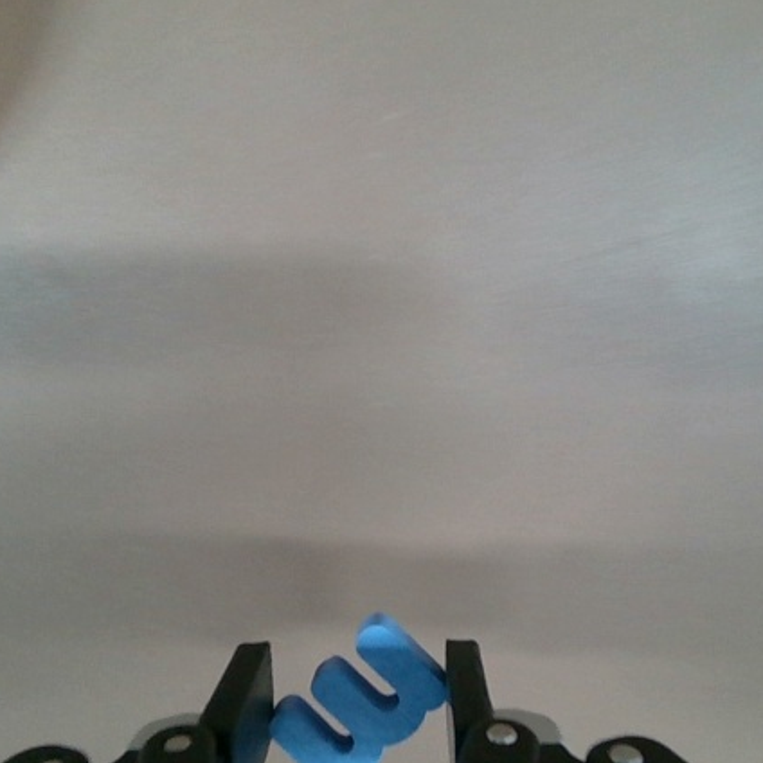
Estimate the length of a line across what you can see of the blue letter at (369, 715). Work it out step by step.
True span ≈ 2.4 cm
Opposite edges: (321, 665), (397, 744)
Apparent span = sqrt((397 - 321)^2 + (744 - 665)^2) = 110 px
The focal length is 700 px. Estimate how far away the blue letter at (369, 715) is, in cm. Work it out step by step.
Distance = focal length * true span / apparent span = 700 * 2.4 / 110 = 15.3 cm
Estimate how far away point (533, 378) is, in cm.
20.4
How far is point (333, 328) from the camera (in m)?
0.200
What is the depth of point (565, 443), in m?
0.208
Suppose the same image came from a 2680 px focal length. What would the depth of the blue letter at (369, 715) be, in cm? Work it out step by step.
Distance = focal length * true span / apparent span = 2680 * 2.4 / 110 = 58.5 cm
